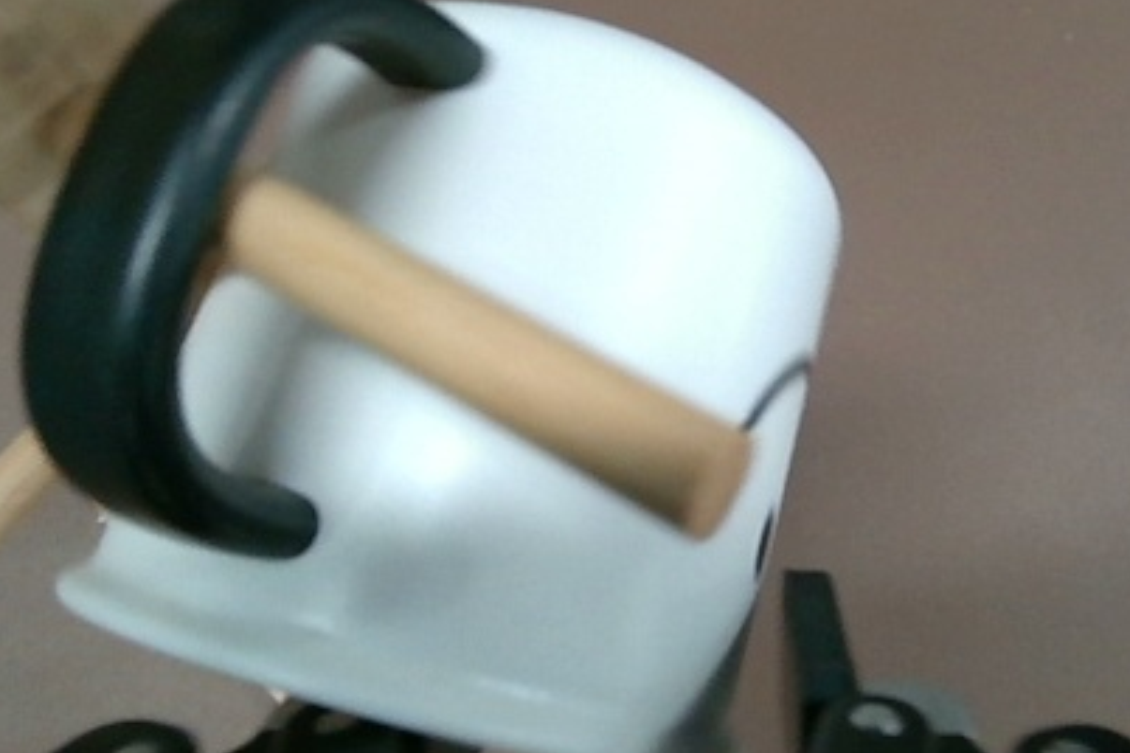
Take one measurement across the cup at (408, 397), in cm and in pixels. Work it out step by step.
Real span ≈ 7.5 cm
Edge pixels: (346, 709), (487, 4)
Apparent span = sqrt((487 - 346)^2 + (709 - 4)^2) = 719 px
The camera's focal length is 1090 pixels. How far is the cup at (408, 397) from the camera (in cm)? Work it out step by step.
Depth = focal length * real span / apparent span = 1090 * 7.5 / 719 = 11.4 cm
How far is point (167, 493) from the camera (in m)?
0.085
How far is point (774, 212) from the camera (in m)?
0.127
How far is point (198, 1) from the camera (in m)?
0.089
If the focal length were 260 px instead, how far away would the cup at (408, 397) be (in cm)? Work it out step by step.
Depth = focal length * real span / apparent span = 260 * 7.5 / 719 = 2.7 cm
